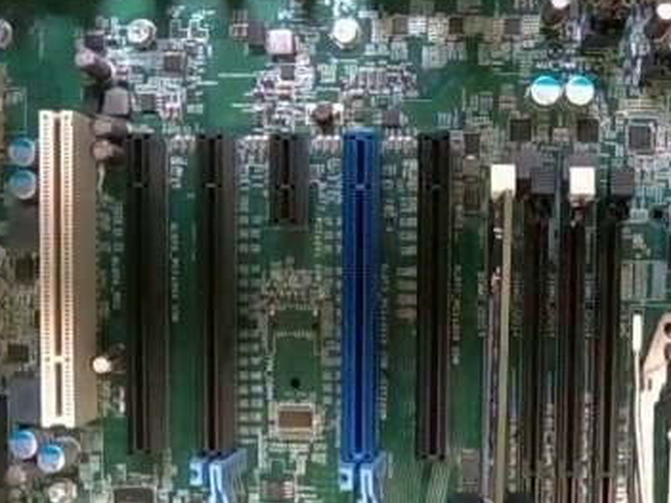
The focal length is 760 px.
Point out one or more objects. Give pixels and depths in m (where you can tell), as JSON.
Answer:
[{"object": "motherboard", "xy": [297, 354], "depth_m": 0.217}, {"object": "ram", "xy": [501, 354]}]

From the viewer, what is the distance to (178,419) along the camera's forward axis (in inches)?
8.68

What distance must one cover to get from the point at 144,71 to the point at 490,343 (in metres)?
0.125

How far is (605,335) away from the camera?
0.201m

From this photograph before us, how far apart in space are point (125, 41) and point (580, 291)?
0.481ft

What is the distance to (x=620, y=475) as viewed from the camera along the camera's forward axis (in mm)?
200

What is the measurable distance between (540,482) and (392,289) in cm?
6.8

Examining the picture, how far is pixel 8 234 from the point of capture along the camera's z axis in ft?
0.735

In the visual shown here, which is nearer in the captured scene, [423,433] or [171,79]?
[423,433]

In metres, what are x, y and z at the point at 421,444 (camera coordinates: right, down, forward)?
(0.024, 0.053, 0.202)

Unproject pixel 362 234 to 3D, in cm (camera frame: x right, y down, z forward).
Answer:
(0.8, -0.5, 20.7)

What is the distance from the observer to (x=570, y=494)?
0.658 feet

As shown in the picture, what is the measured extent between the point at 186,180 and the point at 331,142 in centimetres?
4.3

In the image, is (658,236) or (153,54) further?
(153,54)

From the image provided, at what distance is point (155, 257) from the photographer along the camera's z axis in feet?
0.715

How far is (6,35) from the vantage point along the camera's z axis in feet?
0.753

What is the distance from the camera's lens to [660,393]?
198mm

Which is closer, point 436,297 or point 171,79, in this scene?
point 436,297
